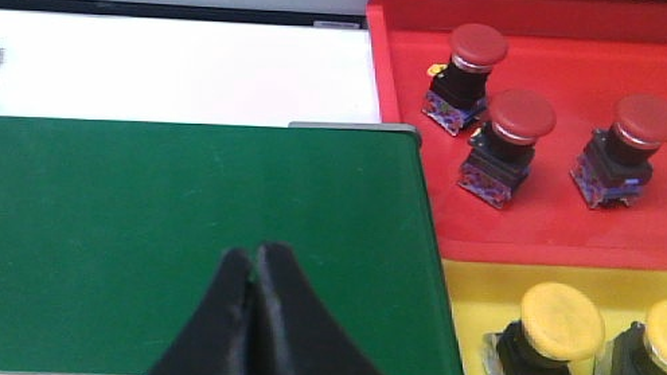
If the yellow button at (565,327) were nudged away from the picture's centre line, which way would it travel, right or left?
Right.

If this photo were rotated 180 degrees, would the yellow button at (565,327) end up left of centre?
Yes.

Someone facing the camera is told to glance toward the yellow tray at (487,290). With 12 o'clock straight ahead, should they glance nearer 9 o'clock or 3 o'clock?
9 o'clock.

